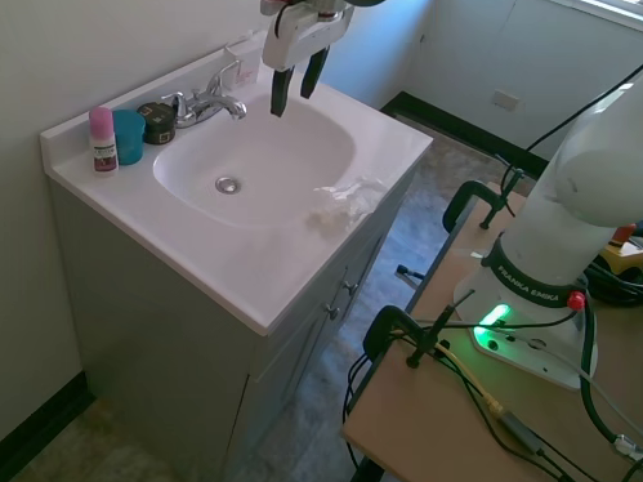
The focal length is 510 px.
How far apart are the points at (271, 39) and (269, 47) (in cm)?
1.0
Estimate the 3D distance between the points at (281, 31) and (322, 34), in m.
0.11
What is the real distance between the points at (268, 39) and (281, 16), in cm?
4.0
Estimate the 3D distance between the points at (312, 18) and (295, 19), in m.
0.04
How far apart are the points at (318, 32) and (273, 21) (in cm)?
9.4
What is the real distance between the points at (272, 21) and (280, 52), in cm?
4.1
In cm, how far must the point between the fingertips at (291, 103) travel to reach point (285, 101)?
5.6
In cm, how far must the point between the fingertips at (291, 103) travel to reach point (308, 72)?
5.8
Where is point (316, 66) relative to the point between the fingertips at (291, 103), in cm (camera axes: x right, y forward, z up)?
3.8, -1.2, 5.8
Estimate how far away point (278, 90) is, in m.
0.76
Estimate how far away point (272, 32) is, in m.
0.67
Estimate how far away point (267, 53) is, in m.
0.69
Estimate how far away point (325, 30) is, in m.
0.74
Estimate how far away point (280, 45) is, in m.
0.67
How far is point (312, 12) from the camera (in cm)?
68.6
